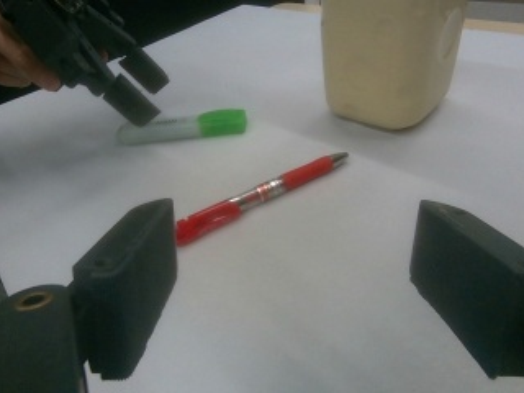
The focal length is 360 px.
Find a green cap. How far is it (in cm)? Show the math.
Pixel: (225, 121)
Edges: (199, 124), (246, 119)
Size in pixels = √((246 − 199)² + (124 − 119)²) = 47 px
True size ≈ 4.3 cm
Distance from the camera = focal length × true size / size in pixels = 360 × 4.3 / 47 = 32.9 cm
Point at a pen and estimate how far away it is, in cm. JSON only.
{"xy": [210, 218], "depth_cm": 22.7}
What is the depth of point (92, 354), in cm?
6.8
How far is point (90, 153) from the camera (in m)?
0.33
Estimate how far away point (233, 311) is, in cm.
18.5
